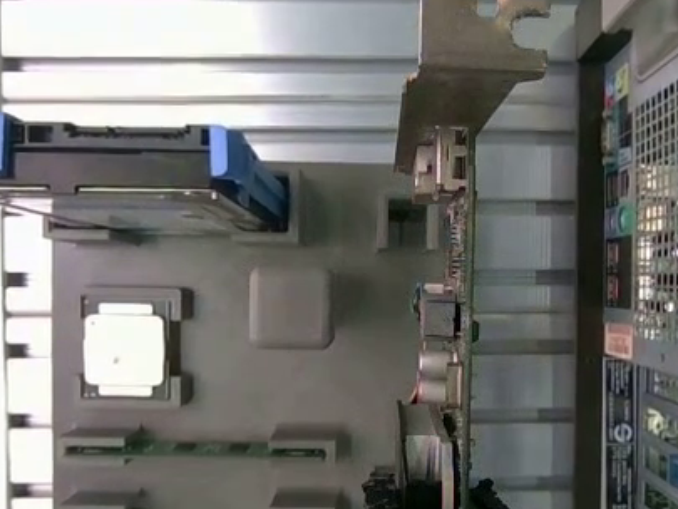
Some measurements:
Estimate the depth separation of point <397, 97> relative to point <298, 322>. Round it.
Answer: Roughly 15 centimetres farther from the camera.
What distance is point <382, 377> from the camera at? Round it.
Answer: 37 centimetres, roughly.
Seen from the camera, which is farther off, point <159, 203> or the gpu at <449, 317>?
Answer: Farther: point <159, 203>
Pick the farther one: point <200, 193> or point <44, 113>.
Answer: point <44, 113>
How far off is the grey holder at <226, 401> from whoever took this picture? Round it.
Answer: 37 centimetres from the camera.
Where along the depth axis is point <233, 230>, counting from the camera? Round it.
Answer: That's 33 centimetres.
